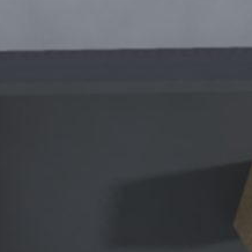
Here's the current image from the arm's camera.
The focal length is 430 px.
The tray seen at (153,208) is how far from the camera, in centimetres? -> 23.7 centimetres
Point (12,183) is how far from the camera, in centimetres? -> 21.6 centimetres
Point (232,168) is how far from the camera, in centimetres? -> 23.4 centimetres
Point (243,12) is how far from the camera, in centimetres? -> 20.2 centimetres
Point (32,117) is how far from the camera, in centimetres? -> 20.2 centimetres
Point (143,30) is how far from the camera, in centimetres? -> 19.8 centimetres
